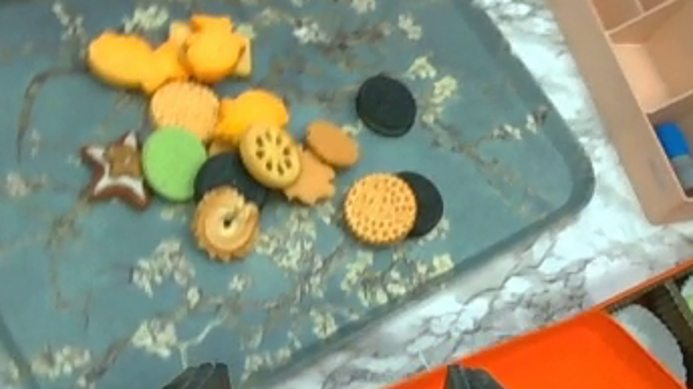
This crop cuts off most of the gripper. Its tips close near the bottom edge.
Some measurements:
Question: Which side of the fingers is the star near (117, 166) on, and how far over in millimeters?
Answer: 144 millimeters to the left.

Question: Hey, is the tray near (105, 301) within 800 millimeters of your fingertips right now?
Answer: Yes.

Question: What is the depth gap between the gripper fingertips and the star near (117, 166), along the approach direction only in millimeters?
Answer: Approx. 273 millimeters.

